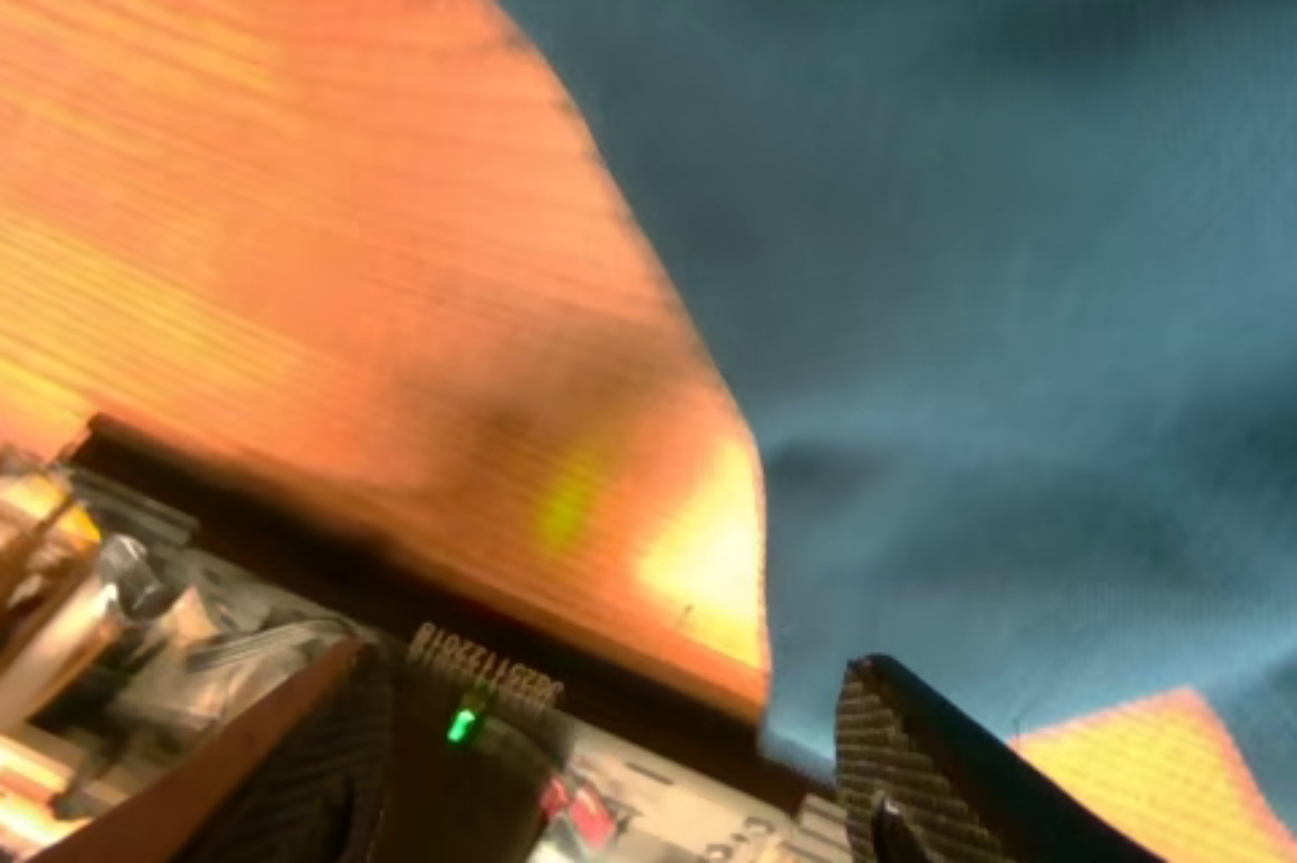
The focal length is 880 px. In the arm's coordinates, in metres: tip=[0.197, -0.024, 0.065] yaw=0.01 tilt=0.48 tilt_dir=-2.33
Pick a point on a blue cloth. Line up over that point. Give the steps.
Blue cloth: at (1039, 138)
Going straight down, the gripper lands at: (777, 265)
Error right in the image ≈ 0.032 m
Error up in the image ≈ 0.032 m
Image right, in the arm's axes = (cos(yaw), sin(yaw)) = (cos(0.01), sin(0.01)) = (1.000, 0.010)
Image up, in the arm's axes = (-sin(yaw), cos(yaw)) = (-0.010, 1.000)
Move = error right · image right + error up · image up = 0.032 · (1.000, 0.010) + 0.032 · (-0.010, 1.000) = (0.032, 0.032) m
New position = tip + move = (0.197, -0.024) + (0.032, 0.032) = (0.229, 0.008) m
Length of the move = √(0.032² + 0.032²) = 0.045 m
Lined up to begin with (within 0.02 m)? 0.045 ≥ 0.02, so no
